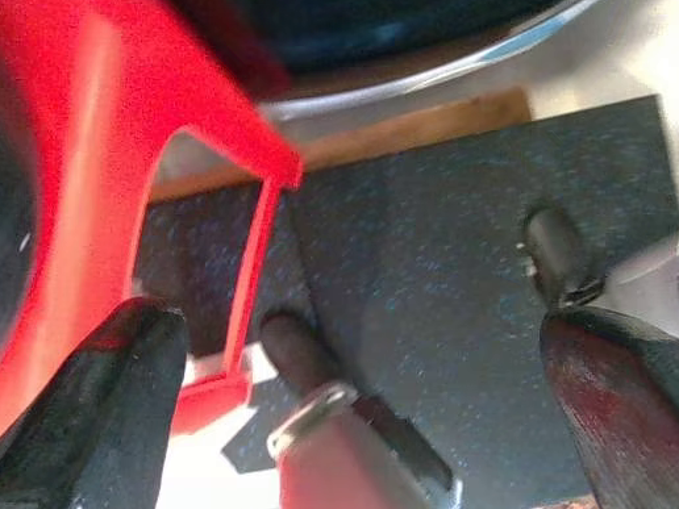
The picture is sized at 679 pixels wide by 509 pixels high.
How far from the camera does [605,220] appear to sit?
0.677m

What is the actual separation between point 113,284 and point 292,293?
40.2 centimetres

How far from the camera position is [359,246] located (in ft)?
2.117

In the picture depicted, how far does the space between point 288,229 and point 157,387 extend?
22.11 inches

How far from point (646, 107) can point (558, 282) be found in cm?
25.3

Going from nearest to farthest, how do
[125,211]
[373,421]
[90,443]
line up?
[90,443] → [125,211] → [373,421]

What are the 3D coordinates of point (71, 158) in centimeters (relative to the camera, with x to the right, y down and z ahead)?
(-11.0, -3.9, 21.5)

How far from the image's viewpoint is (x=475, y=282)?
0.658 meters

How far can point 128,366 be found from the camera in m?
0.071

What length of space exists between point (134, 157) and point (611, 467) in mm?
229

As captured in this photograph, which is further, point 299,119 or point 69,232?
point 299,119

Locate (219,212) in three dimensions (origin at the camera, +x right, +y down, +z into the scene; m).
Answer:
(-0.144, -0.050, 0.630)

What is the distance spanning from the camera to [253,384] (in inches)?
25.36

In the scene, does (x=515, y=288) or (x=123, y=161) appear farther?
(x=515, y=288)

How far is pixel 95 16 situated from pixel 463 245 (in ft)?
1.701

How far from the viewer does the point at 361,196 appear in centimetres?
64.4

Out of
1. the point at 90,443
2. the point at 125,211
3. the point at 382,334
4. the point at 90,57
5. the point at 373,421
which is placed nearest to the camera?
the point at 90,443

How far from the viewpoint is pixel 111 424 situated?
63 millimetres

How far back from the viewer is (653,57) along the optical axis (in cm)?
70.3

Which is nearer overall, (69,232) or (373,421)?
(69,232)

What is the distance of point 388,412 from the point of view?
13.05 inches

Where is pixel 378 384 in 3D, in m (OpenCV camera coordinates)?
(0.046, 0.159, 0.651)

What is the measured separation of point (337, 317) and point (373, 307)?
4.5cm
